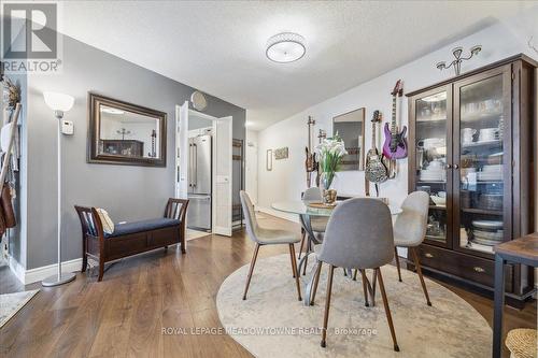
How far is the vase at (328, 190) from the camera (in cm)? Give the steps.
Edge pixels: (327, 172), (330, 204)
Physical span ~ 30.1 cm
Span in pixels = sqrt((330 - 327)**2 + (204 - 172)**2) = 32 px
Focal length ~ 230 px
Depth = focal length * physical span / span in pixels = 230 * 30.1 / 32 = 216.3 cm
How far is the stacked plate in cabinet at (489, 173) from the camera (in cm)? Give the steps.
Edge pixels: (478, 173), (503, 173)
Physical span ~ 22.0 cm
Span in pixels = 503 - 478 = 25 px
Depth = focal length * physical span / span in pixels = 230 * 22.0 / 25 = 202.4 cm
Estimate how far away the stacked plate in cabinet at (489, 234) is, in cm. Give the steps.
Edge pixels: (472, 232), (503, 232)
Physical span ~ 27.3 cm
Span in pixels = 503 - 472 = 31 px
Depth = focal length * physical span / span in pixels = 230 * 27.3 / 31 = 202.5 cm
